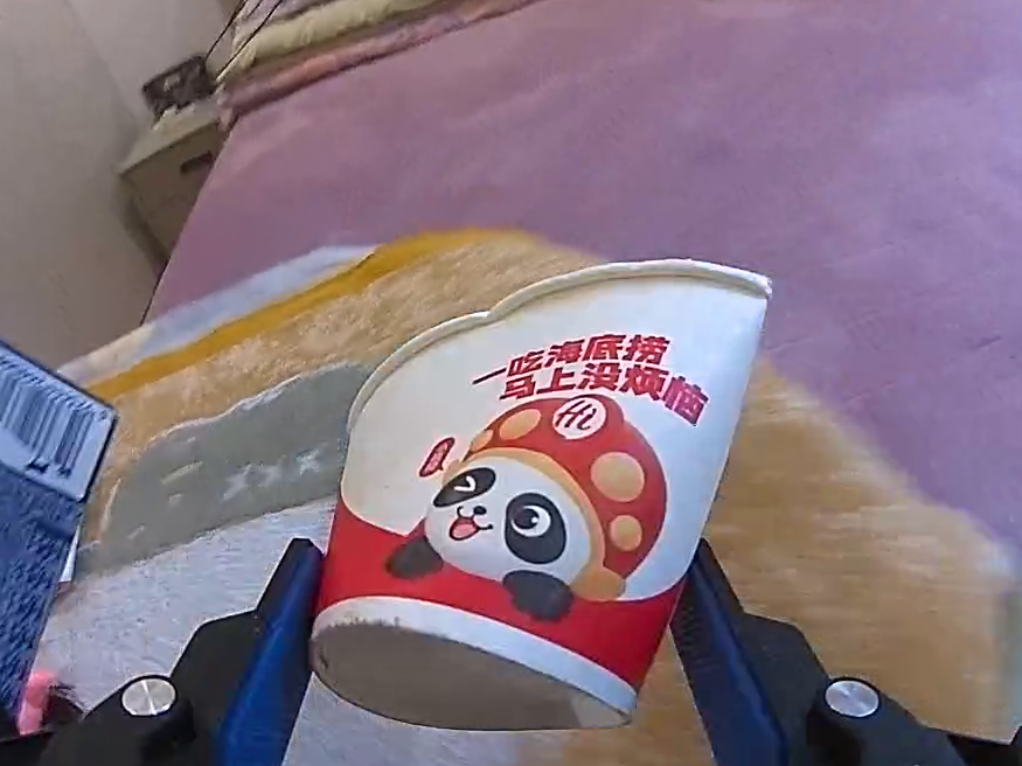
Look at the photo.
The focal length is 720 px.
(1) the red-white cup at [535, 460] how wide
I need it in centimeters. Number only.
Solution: 5.8
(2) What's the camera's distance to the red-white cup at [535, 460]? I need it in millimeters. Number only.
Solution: 100
